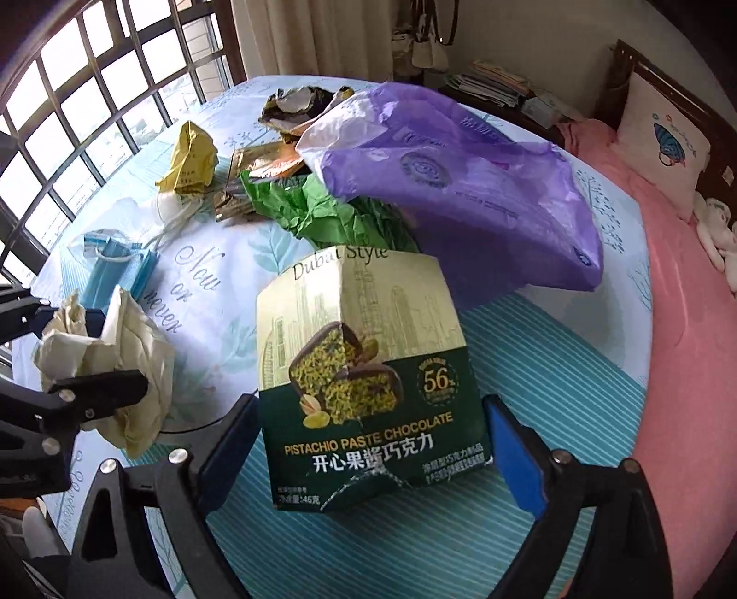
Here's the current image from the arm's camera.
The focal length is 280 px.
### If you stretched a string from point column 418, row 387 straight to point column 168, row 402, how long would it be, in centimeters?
Approximately 12.1 centimeters.

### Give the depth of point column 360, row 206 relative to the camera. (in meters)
Roughly 0.117 meters from the viewpoint.

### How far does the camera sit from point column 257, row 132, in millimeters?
I'd say 242 millimeters.

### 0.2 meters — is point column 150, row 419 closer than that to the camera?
Yes

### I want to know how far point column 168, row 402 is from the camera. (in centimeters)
Approximately 11.1 centimeters.

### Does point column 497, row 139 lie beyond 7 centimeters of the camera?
Yes

